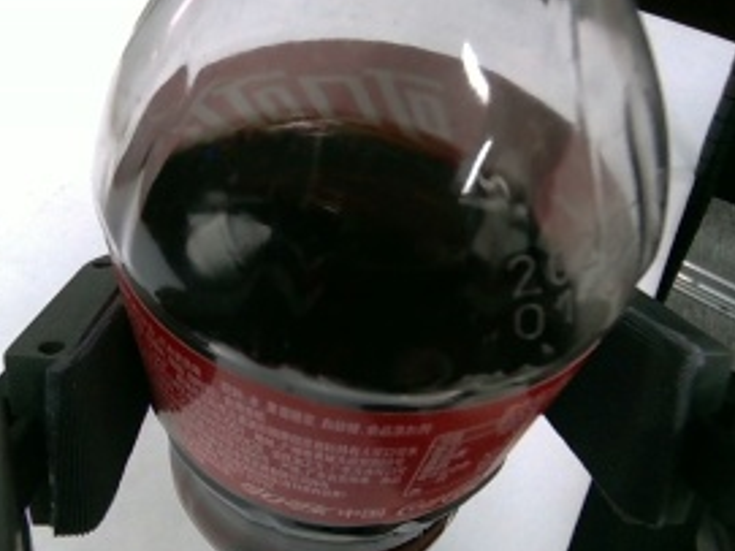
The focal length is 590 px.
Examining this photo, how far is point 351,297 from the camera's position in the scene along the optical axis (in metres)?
0.06

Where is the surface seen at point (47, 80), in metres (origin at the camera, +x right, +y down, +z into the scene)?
(-0.165, -0.101, 0.287)

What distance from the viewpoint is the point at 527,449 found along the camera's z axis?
207 mm

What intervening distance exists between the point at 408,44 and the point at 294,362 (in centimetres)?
3.5

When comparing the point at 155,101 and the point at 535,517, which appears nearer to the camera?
the point at 155,101

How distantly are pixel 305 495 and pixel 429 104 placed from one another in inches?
1.94

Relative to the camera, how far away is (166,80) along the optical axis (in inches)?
2.50

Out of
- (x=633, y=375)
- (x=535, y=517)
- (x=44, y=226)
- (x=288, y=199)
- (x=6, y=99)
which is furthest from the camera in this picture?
(x=6, y=99)

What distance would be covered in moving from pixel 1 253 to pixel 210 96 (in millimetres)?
202

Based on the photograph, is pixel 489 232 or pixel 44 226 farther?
pixel 44 226

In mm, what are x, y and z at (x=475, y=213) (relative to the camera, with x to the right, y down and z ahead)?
(11, -7, 64)

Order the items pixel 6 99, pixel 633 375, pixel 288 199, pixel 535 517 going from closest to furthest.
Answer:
pixel 288 199 → pixel 633 375 → pixel 535 517 → pixel 6 99

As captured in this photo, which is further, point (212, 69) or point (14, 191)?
point (14, 191)

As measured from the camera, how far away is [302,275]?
2.40 inches

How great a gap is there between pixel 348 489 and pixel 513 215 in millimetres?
38

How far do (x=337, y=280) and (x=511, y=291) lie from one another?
0.061 ft

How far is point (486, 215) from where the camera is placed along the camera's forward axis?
6.4 centimetres

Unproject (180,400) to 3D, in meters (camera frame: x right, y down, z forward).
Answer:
(-0.023, 0.016, 0.071)

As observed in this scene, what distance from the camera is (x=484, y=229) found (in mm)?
64

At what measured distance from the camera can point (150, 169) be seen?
6.3cm

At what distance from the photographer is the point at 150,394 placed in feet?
0.29

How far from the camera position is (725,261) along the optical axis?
3.568 feet

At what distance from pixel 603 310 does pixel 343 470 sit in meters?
0.04
